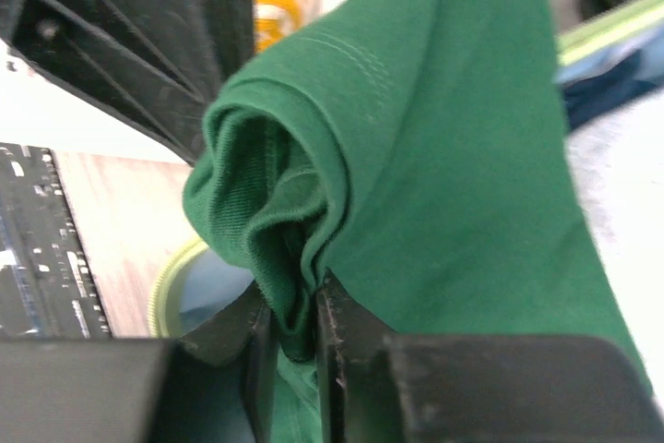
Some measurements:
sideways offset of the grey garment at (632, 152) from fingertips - 18.8 cm right
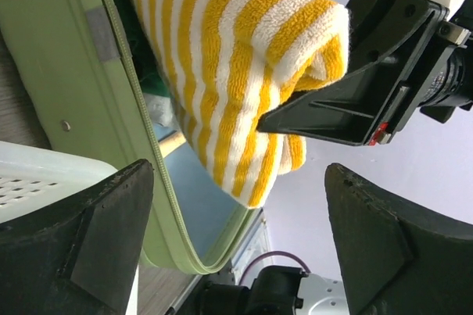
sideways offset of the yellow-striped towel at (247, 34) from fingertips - 0.4 cm right
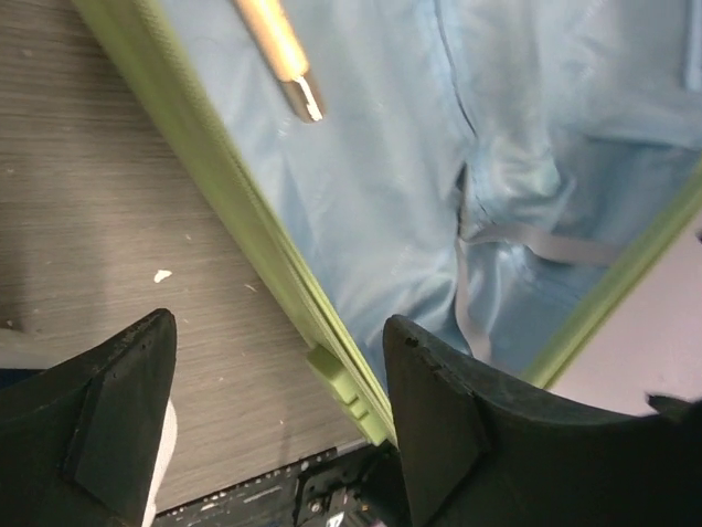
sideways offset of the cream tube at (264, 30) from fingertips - 0.9 cm left
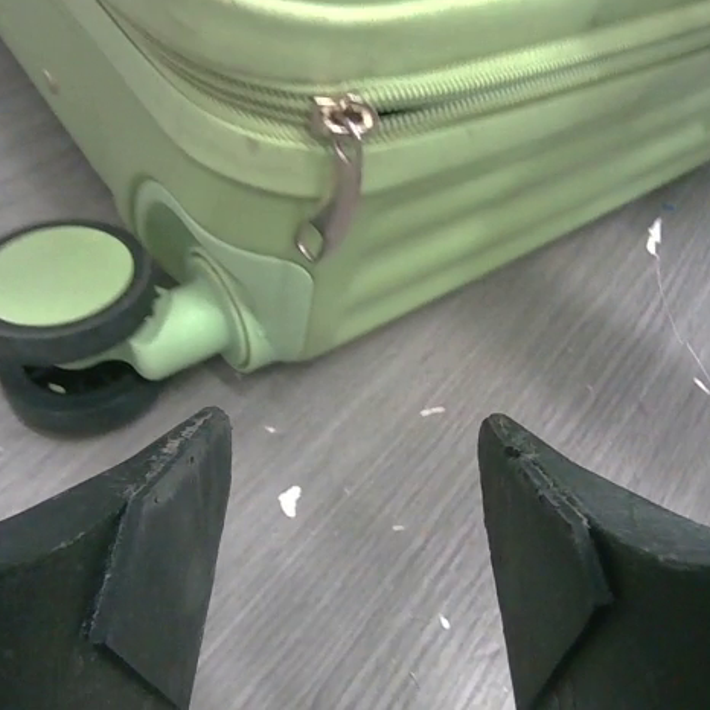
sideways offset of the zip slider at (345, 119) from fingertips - 0.2 cm left
